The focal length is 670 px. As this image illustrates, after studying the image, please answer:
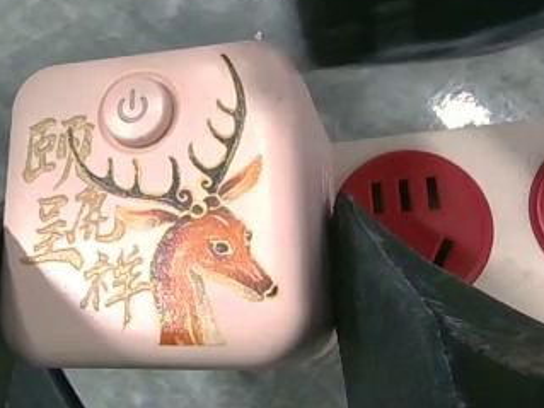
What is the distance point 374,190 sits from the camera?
163 mm

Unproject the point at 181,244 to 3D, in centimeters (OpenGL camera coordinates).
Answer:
(-1.5, -0.7, -11.3)

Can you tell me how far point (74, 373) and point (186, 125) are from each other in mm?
128

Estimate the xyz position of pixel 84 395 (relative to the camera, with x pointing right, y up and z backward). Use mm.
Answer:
(-59, -60, -212)

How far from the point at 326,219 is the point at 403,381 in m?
0.048

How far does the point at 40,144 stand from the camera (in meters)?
0.120

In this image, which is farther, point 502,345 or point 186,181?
point 186,181

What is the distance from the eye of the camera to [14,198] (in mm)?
120

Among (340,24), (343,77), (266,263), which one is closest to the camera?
(340,24)

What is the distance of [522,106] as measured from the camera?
0.188m

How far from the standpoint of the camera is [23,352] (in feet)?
0.384

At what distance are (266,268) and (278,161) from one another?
18 millimetres

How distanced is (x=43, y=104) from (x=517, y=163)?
0.347 ft

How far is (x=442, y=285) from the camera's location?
0.100 meters

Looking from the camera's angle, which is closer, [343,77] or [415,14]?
[415,14]

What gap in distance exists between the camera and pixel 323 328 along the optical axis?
0.398 feet

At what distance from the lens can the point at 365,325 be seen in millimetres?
113

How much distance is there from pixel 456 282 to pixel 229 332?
0.117ft

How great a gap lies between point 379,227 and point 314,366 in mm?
77

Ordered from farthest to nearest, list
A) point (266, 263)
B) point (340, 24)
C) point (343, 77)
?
point (343, 77) → point (266, 263) → point (340, 24)

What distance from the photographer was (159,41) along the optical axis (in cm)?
22.1

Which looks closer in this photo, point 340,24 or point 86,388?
point 340,24

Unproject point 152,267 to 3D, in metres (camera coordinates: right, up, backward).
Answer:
(-0.020, -0.010, -0.113)
